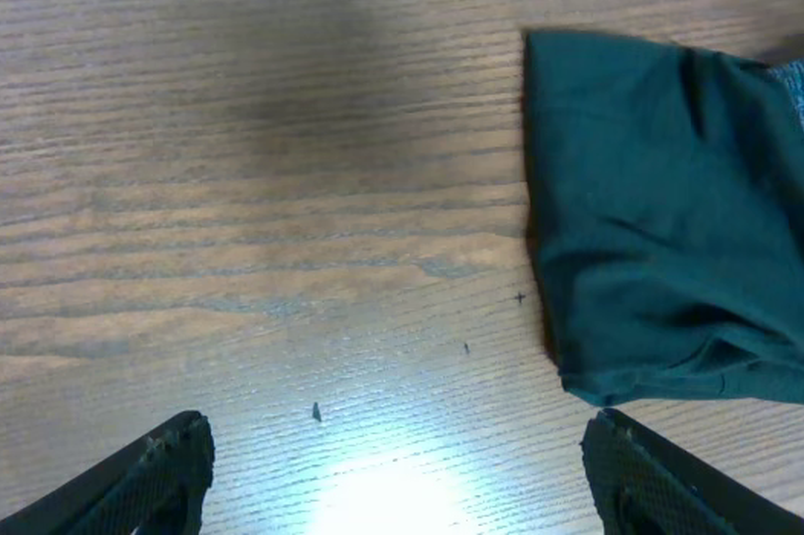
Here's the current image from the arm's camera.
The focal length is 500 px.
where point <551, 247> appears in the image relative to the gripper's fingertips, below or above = above
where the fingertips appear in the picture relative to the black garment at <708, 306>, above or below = below
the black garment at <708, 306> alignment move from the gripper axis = 16.0 cm right, then 6.2 cm down
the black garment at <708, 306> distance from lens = 25.5 cm
